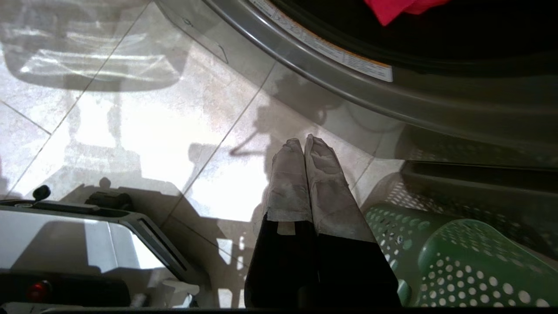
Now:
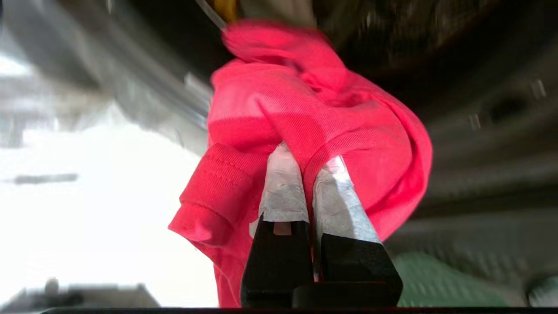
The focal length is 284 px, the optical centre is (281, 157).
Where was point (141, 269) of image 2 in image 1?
[180, 182]
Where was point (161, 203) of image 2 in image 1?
[202, 120]
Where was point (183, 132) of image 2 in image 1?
[228, 45]
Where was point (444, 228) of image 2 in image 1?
[521, 199]
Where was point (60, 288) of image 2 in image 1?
[110, 187]
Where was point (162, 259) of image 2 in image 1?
[201, 175]
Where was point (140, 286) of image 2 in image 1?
[180, 197]
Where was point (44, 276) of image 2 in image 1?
[96, 175]
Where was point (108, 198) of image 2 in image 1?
[150, 109]
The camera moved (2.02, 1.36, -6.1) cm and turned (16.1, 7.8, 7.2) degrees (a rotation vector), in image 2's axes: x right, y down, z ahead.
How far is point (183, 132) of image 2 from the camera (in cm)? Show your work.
In image 1: (228, 45)
Lens distortion: small
With the camera's turn undone = (228, 45) rotated by (-16.1, -7.8, -7.2) degrees = (183, 137)
Shift in y = 137 − 132 = 5 px, too small to triangulate
Depth ≈ 60.0 cm
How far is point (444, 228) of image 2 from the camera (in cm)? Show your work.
In image 1: (521, 199)
Lens distortion: small
With the camera's turn undone = (521, 199) rotated by (-16.1, -7.8, -7.2) degrees = (482, 249)
Shift in x = 482 − 444 = 38 px
Pixels from centre = 482 − 281 = 201 px
Depth = (focal length × move right − pixels from centre × move ahead) ÷ shift = (284 × 2.02 − 201 × (-6.1)) ÷ 38 = (573.68 − (-1226.1)) ÷ 38 = 1799.78 ÷ 38 = 47.4 cm
